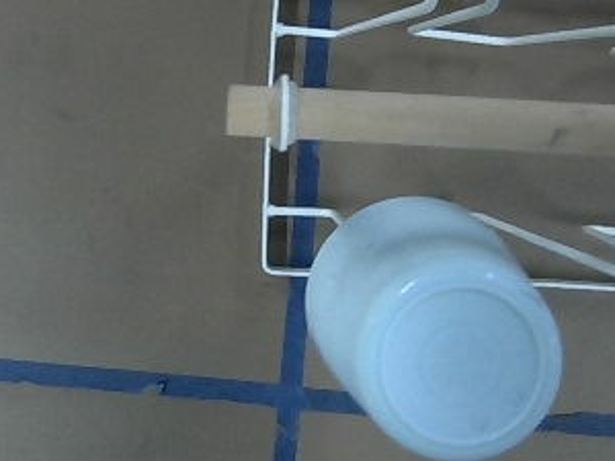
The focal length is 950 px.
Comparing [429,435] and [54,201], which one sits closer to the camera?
[429,435]

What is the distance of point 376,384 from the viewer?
232 mm

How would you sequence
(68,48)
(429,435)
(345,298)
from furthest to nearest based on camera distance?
1. (68,48)
2. (345,298)
3. (429,435)

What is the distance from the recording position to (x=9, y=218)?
413 mm

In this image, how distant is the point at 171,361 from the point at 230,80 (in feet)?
0.412

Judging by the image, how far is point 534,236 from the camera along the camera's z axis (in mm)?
421

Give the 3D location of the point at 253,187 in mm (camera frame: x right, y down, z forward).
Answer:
(-24, -19, 416)

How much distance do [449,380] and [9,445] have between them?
0.850 ft

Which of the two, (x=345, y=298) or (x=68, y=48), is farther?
(x=68, y=48)

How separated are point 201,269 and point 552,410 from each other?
0.541 feet

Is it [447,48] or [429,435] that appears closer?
[429,435]

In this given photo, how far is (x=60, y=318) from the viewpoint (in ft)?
1.371

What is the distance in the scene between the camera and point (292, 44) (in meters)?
0.409

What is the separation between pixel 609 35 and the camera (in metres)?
0.414

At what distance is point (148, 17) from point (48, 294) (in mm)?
129

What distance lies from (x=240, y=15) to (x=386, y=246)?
185 mm

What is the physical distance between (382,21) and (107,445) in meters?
0.221

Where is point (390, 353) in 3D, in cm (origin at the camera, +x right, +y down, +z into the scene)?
(2.0, 2.9, 23.1)

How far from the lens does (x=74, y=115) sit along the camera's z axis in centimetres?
41.0

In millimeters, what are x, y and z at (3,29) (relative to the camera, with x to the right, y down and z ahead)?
(-133, -87, 405)

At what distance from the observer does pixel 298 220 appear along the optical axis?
16.43 inches

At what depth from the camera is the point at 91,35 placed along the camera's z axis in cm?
40.7

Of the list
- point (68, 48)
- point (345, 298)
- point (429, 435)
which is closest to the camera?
point (429, 435)
